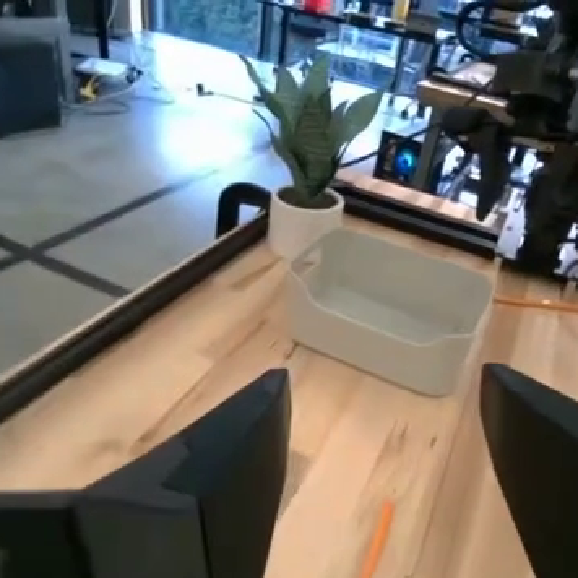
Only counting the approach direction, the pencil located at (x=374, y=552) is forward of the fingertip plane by 18.7 cm.
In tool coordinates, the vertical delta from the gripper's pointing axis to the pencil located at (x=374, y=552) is 23.7 cm down.
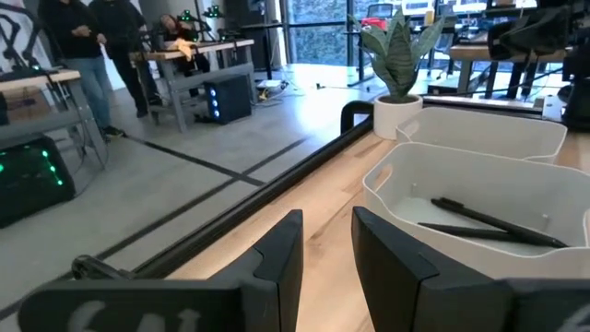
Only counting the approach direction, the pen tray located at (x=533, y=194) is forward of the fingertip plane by 20.3 cm.
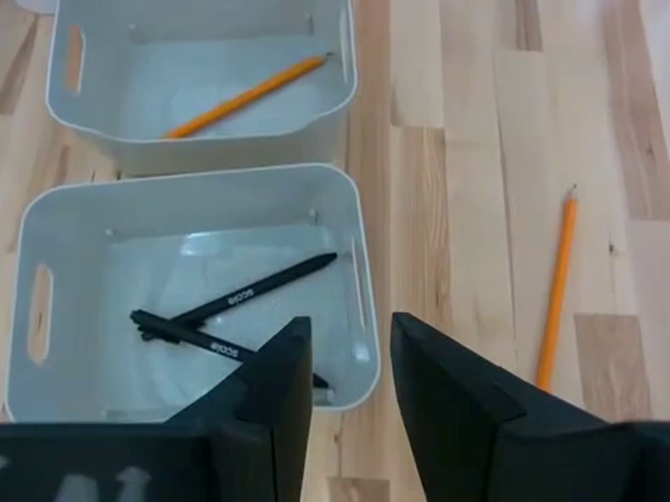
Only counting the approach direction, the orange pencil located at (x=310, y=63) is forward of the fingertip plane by 30.9 cm.
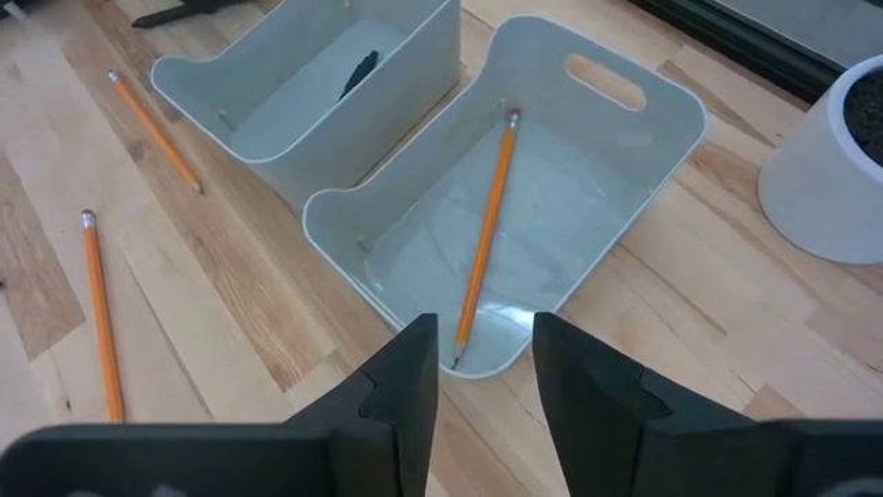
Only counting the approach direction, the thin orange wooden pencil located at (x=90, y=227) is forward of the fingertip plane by 24.1 cm.
